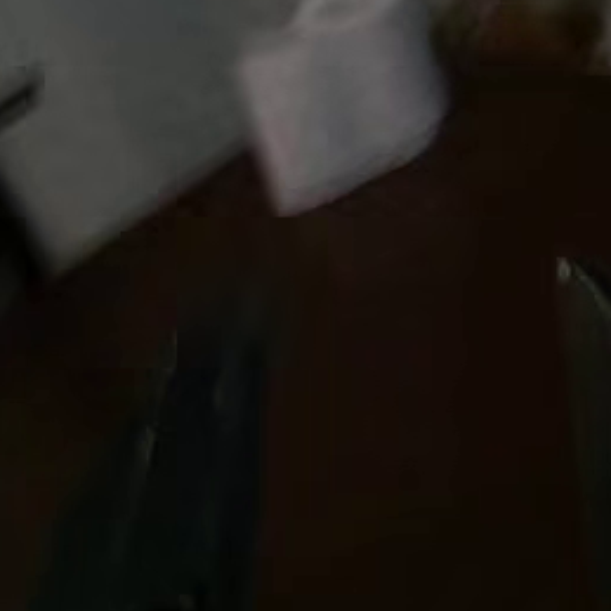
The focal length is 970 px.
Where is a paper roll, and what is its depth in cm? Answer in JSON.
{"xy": [340, 74], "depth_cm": 54.3}
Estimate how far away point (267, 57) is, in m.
0.55
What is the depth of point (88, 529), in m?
0.07
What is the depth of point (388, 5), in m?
0.54
